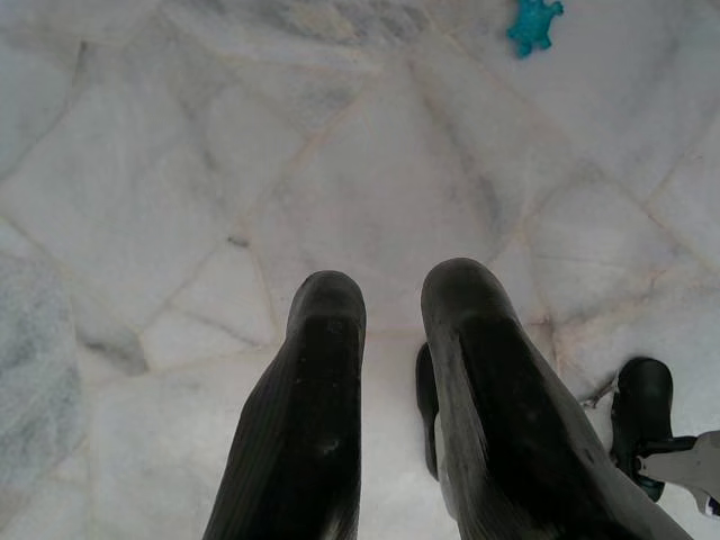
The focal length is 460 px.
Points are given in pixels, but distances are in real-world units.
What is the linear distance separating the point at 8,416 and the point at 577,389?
32.33 inches

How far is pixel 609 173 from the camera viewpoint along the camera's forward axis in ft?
2.14

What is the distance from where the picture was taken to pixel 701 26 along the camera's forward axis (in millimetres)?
658

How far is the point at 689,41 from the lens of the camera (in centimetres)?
65.8

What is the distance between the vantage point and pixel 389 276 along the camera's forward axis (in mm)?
653

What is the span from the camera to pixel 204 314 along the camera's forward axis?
65.9 centimetres

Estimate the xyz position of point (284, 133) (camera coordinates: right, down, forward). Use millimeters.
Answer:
(-117, -202, 667)

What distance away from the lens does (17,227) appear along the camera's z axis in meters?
0.68

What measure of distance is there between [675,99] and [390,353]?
55.2 centimetres

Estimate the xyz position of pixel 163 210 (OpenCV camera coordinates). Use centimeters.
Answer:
(-29.5, -8.9, 66.9)

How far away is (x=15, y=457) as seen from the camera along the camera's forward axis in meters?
0.66

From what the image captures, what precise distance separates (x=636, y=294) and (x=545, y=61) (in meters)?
0.36

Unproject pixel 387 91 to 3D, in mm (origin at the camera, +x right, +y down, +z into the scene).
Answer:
(34, -262, 664)

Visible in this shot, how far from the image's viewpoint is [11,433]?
66.0cm

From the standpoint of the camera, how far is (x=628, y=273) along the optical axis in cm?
64.7

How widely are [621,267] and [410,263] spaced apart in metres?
0.30

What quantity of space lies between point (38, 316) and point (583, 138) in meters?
0.84

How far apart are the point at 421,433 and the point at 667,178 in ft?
1.67
